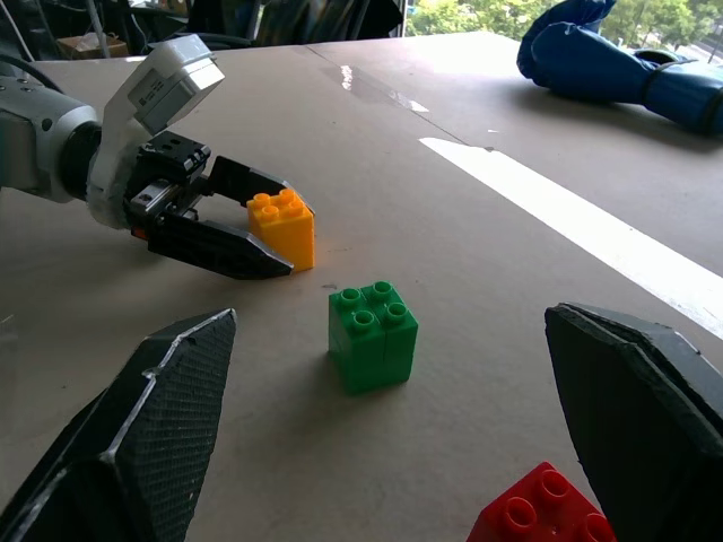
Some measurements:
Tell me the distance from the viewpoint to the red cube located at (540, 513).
12.5 cm.
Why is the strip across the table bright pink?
It isn't pink; it's white.
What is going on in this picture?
A robot arm's gripper is around an orange toy brick on a grey table, while other toy bricks sit nearby in front of the camera's own gripper.
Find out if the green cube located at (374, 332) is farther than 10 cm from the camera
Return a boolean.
True
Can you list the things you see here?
There are orange, green and red toy bricks, a robot arm, black gripper fingers, a blue-covered object and a table with a white strip.
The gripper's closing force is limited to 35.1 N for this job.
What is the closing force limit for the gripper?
The closing force limit is 35.1 N.
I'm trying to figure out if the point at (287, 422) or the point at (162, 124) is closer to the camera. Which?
The point at (287, 422).
